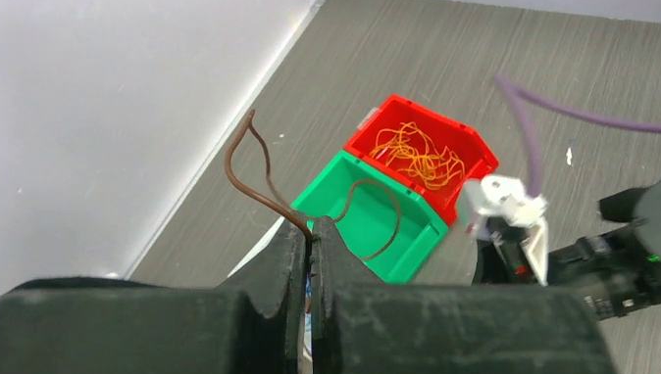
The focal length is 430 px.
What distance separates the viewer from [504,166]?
2.047 feet

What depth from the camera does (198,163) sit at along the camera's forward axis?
2.576ft

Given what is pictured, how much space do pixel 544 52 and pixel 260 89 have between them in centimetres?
51.8

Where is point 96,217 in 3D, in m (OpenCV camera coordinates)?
(-0.368, 0.049, 0.650)

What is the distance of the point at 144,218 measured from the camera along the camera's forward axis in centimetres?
73.0

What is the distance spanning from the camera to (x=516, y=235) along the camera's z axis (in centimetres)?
28.9

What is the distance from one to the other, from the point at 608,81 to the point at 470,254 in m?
0.348

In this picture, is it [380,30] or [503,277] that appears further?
[380,30]

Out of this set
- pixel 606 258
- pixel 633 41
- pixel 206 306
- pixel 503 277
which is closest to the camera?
pixel 206 306

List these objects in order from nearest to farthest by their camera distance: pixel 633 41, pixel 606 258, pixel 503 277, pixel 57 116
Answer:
1. pixel 606 258
2. pixel 503 277
3. pixel 57 116
4. pixel 633 41

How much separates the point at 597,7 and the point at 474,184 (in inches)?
24.12

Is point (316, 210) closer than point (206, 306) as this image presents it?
No

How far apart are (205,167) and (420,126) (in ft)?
1.314

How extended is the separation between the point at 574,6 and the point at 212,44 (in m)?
0.634

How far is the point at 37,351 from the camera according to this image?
0.031 meters

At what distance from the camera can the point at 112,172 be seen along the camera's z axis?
2.132ft

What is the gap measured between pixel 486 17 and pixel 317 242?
2.606ft

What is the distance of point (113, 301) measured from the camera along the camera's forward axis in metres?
0.034

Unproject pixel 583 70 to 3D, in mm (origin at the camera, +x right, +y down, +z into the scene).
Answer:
(395, -184, 668)

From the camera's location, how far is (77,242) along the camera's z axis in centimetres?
63.7

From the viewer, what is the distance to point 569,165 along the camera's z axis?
1.968 feet

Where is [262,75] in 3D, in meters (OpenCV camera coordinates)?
(-0.141, -0.230, 0.861)

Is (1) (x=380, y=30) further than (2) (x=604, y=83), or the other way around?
(1) (x=380, y=30)
